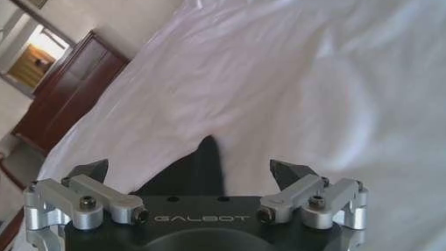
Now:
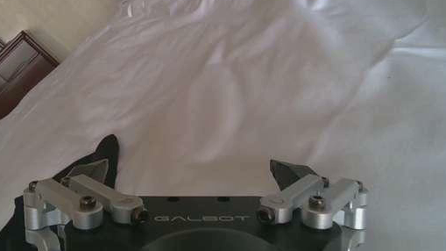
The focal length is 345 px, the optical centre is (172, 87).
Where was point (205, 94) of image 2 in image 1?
[321, 92]
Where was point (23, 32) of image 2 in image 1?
[91, 32]
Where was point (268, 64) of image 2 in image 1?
[403, 56]
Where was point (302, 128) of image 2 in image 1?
out of view
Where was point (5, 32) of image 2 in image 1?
[75, 32]
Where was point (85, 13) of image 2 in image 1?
[147, 7]
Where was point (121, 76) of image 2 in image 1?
[206, 72]
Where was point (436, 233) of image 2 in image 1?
out of view
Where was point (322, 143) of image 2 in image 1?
out of view
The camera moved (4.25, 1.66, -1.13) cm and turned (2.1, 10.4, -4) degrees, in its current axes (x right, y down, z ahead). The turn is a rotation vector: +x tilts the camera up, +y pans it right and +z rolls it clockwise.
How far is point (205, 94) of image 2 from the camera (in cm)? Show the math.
Match in image 1: (321, 92)
Lens distortion: small
Without the rotation = (321, 92) rotated by (-2.1, -10.4, 4) degrees = (251, 112)
Shift in x = 251 - 205 = 46 px
Pixels from centre = 251 - 172 = 79 px
Depth = (focal length · move right - pixels from centre · move ahead) / shift = (345 · 4.25 - 79 · (-1.13)) / 46 = (1466.25 - (-89.27)) / 46 = 1555.52 / 46 = 33.8 cm
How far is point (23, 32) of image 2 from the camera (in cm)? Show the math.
Match in image 1: (91, 32)
Lens distortion: small
Without the rotation = (91, 32) rotated by (-2.1, -10.4, 4) degrees = (26, 34)
Shift in x = 26 - 23 = 3 px, too small to triangulate
Estimated depth ≈ 278.7 cm
